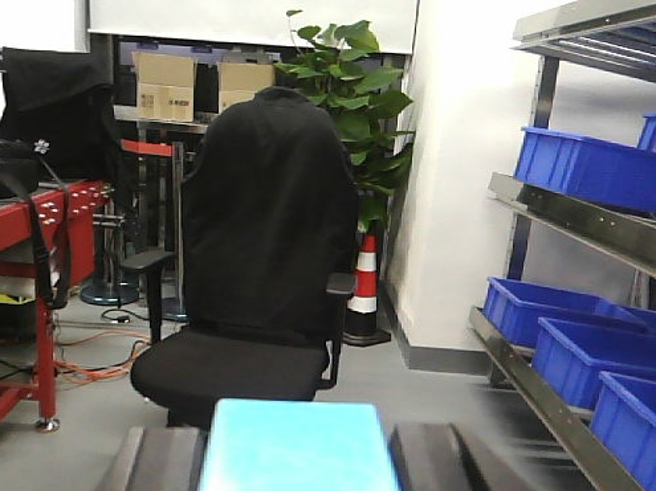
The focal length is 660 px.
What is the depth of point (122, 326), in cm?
305.0
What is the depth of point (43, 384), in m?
2.125
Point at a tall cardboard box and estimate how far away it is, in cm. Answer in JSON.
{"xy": [166, 76], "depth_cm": 297.5}
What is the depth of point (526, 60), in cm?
244.2
